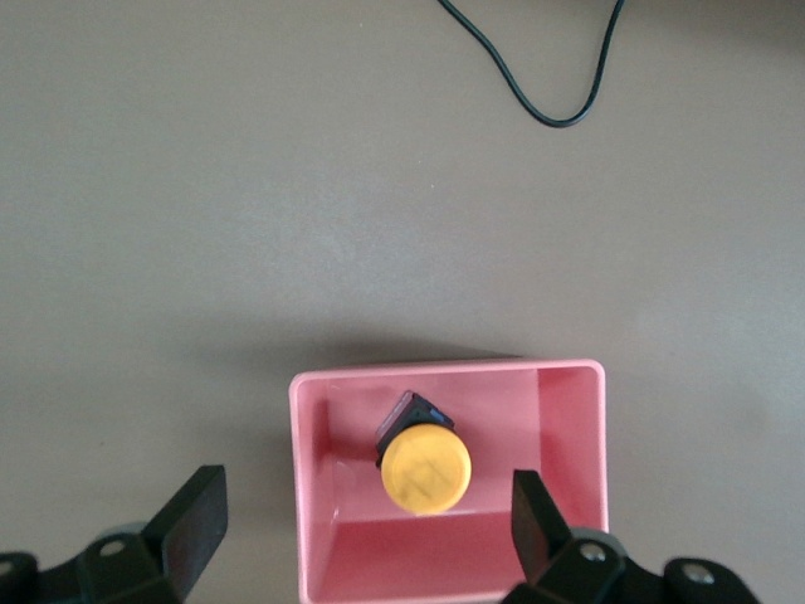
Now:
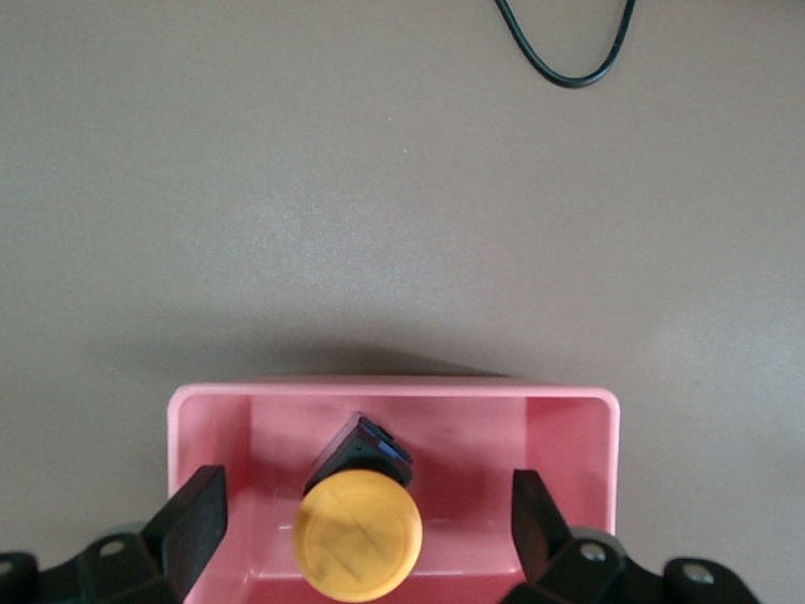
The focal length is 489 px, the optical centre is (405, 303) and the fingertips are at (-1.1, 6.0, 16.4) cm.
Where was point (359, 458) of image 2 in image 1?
[418, 421]
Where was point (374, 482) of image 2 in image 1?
[436, 431]
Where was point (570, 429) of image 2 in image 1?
[570, 392]
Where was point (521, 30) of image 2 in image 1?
[517, 84]
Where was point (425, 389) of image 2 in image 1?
[459, 367]
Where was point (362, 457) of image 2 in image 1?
[420, 420]
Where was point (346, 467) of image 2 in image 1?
[413, 424]
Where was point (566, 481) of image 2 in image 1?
[569, 432]
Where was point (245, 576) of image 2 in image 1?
[331, 520]
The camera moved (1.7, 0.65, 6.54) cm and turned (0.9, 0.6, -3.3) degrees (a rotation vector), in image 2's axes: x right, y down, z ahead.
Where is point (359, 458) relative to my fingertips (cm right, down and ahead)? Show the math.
In image 1: (418, 421)
Lens distortion: small
Without the rotation = (418, 421) rotated by (-0.9, -0.6, 3.3) degrees = (406, 430)
Parallax in x = 406 - 359 = 47 px
Pixels from centre = 406 - 405 = 1 px
Depth = (focal length × move right - pixels from centre × move ahead) / parallax = (489 × 1.7 - 1 × 6.54) / 47 = (831.3 - 6.54) / 47 = 824.76 / 47 = 17.5 cm
Right of the camera = (x - centre x) × depth / focal length = (359 - 405) × 17.5 / 489 = -1.6 cm
Down from the camera = (y - centre y) × depth / focal length = (458 - 303) × 17.5 / 489 = 5.5 cm
Offset = (right, down, depth) - fingertips = (-1.6, 5.5, 17.5) - (-1.1, 6.0, 16.4) = (-0.5, -0.5, 1.1) cm
Between the fingers? maybe
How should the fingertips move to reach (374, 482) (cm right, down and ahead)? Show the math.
In image 1: (436, 431)
Lens distortion: small
Without the rotation = (436, 431) rotated by (-0.9, -0.6, 3.3) degrees = (423, 441)
Parallax in x = 423 - 374 = 49 px
Pixels from centre = 423 - 405 = 18 px
Depth = (focal length × move right - pixels from centre × move ahead) / parallax = (489 × 1.7 - 18 × 6.54) / 49 = (831.3 - 117.72) / 49 = 713.58 / 49 = 14.6 cm
Right of the camera = (x - centre x) × depth / focal length = (374 - 405) × 14.6 / 489 = -0.9 cm
Down from the camera = (y - centre y) × depth / focal length = (482 - 303) × 14.6 / 489 = 5.3 cm
Offset = (right, down, depth) - fingertips = (-0.9, 5.3, 14.6) - (-1.1, 6.0, 16.4) = (0.2, -0.7, -1.8) cm
Between the fingers? yes
